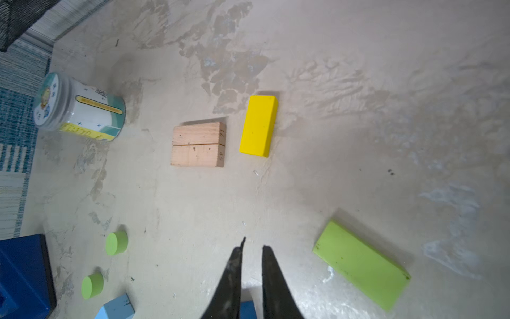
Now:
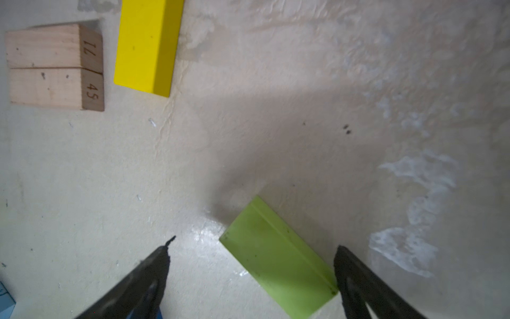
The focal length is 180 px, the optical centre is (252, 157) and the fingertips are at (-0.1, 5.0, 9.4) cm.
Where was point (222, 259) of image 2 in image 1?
[307, 268]
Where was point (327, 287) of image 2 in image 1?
[401, 274]
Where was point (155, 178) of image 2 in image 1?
[256, 209]
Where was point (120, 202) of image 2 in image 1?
[230, 227]
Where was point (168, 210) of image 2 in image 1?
[265, 231]
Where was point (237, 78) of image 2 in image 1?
[312, 145]
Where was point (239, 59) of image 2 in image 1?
[313, 134]
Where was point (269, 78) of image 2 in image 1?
[333, 144]
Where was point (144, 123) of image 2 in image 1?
[250, 173]
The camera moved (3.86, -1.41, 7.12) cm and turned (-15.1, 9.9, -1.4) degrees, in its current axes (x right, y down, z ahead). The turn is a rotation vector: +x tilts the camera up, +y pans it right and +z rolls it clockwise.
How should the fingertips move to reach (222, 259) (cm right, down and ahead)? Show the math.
In image 1: (307, 268)
Lens distortion: small
Corrected for the turn = (307, 268) rotated by (15.1, -9.9, 1.4) degrees = (268, 209)
Parallax in y = 209 - 259 = -50 px
Pixels from centre = 209 - 157 = 52 px
Depth = (focal length * move down - pixels from centre * move ahead) / parallax = (180 * (-1.41) - 52 * 7.12) / (-50) = (-253.8 - 370.24) / (-50) = -624.04 / (-50) = 12.5 cm
Right of the camera: about -2.1 cm
Down from the camera: about 6.6 cm
Offset = (right, down, depth) - fingertips = (-2.1, 6.6, 12.5) - (-0.1, 5.0, 9.4) = (-2.0, 1.6, 3.1) cm
Between the fingers? no
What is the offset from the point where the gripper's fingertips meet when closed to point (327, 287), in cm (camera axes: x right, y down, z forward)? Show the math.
In image 1: (401, 274)
Lens distortion: small
Corrected for the turn = (401, 274) rotated by (15.1, -9.9, 1.4) degrees = (340, 209)
Parallax in y = 209 - 287 = -78 px
Pixels from centre = 209 - 157 = 52 px
Depth = (focal length * move down - pixels from centre * move ahead) / parallax = (180 * (-1.41) - 52 * 7.12) / (-78) = (-253.8 - 370.24) / (-78) = -624.04 / (-78) = 8.0 cm
Right of the camera: about 3.3 cm
Down from the camera: about 5.4 cm
Offset = (right, down, depth) - fingertips = (3.3, 5.4, 8.0) - (-0.1, 5.0, 9.4) = (3.4, 0.4, -1.4) cm
Between the fingers? maybe
